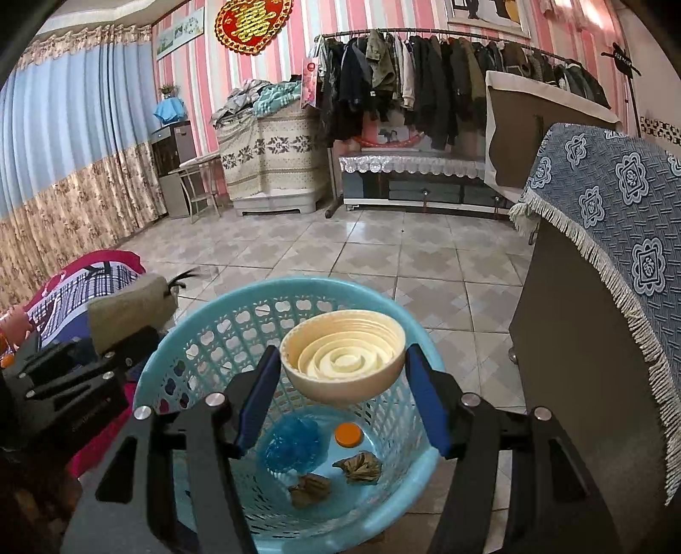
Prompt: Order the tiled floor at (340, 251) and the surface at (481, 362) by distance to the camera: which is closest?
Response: the surface at (481, 362)

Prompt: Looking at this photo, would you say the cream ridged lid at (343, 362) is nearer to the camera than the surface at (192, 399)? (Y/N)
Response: Y

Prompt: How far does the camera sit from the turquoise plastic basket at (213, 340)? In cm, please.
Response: 25.0 cm

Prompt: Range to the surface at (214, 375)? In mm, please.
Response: 252 mm

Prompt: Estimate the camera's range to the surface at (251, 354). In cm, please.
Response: 29.0 cm

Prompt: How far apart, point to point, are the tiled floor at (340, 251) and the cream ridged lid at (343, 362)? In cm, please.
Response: 127.5 cm

